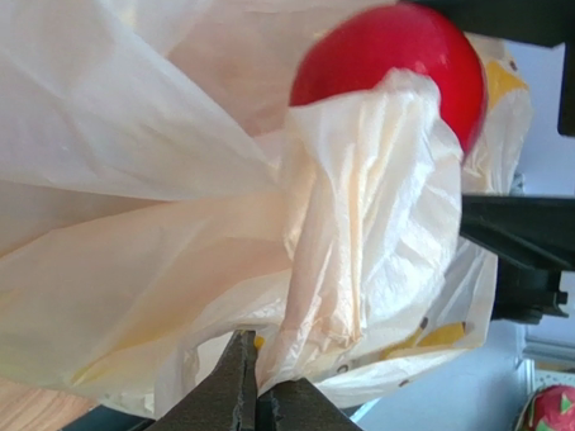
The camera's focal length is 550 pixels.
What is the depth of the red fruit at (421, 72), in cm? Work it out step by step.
Real size ~ 6.4 cm
Edges: (314, 44), (486, 90)
Apparent size = sqrt((486 - 314)**2 + (90 - 44)**2) = 178 px
Depth = focal length * real size / apparent size = 550 * 6.4 / 178 = 19.8 cm
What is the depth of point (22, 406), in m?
0.301
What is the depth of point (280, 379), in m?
0.106
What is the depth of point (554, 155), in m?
0.817
